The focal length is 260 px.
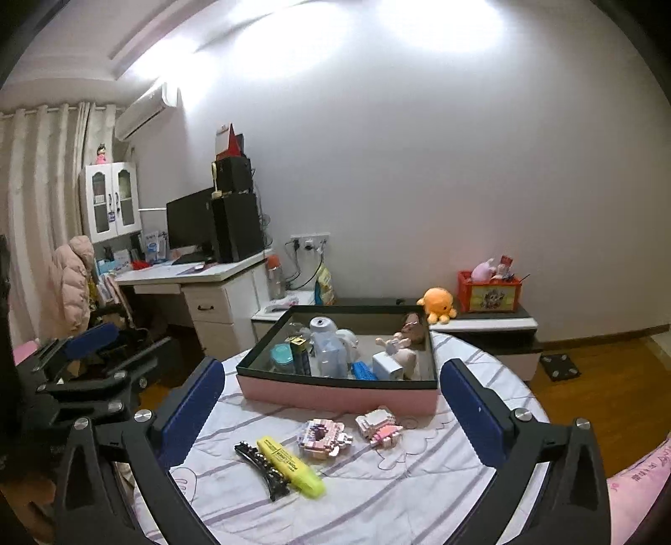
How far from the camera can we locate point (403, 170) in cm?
124.4

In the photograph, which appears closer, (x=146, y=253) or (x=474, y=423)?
(x=474, y=423)

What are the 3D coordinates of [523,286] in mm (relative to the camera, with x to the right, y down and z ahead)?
(1151, -9, 1232)

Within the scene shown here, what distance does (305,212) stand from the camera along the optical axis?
1.470m

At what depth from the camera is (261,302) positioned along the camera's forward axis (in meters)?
1.449

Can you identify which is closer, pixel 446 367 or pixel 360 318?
pixel 446 367

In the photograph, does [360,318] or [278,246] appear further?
[278,246]

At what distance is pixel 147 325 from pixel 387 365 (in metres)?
2.159

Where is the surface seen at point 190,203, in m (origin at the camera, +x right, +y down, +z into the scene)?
(-0.932, -0.565, 1.483)

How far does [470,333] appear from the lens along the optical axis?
1041 mm

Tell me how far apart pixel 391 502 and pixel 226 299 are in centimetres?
112.9

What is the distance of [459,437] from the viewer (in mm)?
241

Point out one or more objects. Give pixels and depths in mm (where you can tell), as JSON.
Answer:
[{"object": "black hair clip", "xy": [262, 470], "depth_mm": 224}, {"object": "pink box", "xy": [335, 396], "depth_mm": 312}, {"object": "yellow marker", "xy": [291, 466], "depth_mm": 227}, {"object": "table", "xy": [419, 503]}]

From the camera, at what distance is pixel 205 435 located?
0.913ft

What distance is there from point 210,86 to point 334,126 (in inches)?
43.22

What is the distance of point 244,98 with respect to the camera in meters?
1.314

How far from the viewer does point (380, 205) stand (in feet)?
4.397

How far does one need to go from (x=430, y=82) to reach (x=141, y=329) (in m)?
2.440
